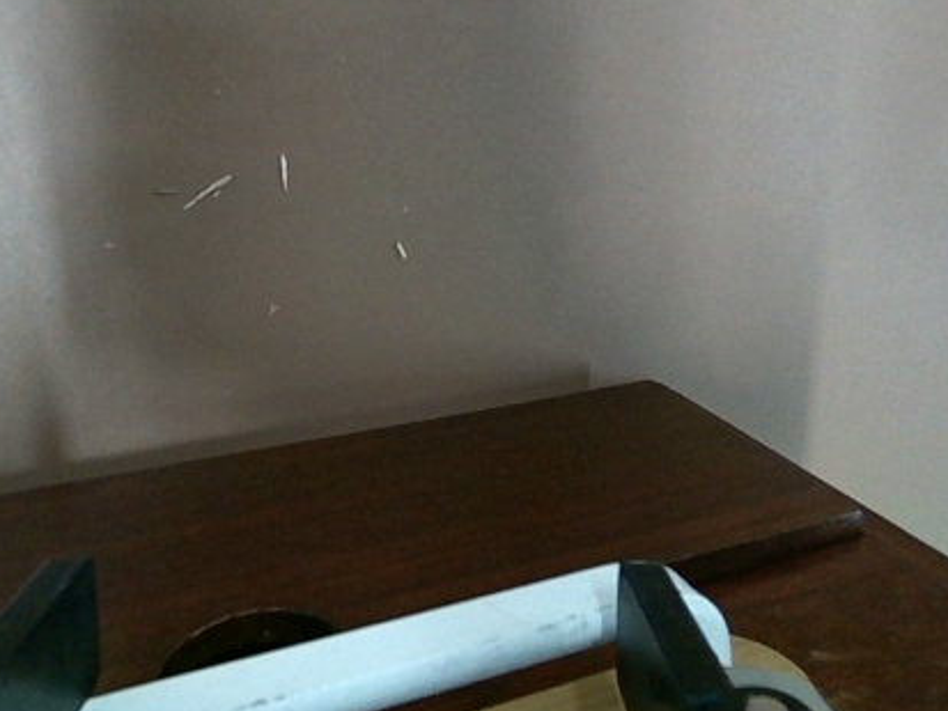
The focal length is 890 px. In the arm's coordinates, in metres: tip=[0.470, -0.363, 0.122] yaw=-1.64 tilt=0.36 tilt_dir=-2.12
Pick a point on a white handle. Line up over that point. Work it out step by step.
White handle: pixel (356, 689)
Spot straight below the gripper: (249, 353)
Offset right in the image: about -0.003 m
Offset up in the image: about -0.015 m
Image right, in the arm's axes = (cos(yaw), sin(yaw)) = (cos(-1.64), sin(-1.64)) = (-0.069, -0.998)
Image up, in the arm's axes = (-sin(yaw), cos(yaw)) = (0.998, -0.069)
Move = offset right * image right + offset up * image up = -0.003 * (-0.069, -0.998) + (-0.015) * (0.998, -0.069) = (-0.015, 0.004) m
Goal = tip + move = (0.470, -0.363) + (-0.015, 0.004) = (0.455, -0.359) m
Distance to move = sqrt((-0.015)^2 + 0.004^2) = 0.016 m
Lined up to begin with (within 0.02 m)? 0.016 < 0.02, so yes
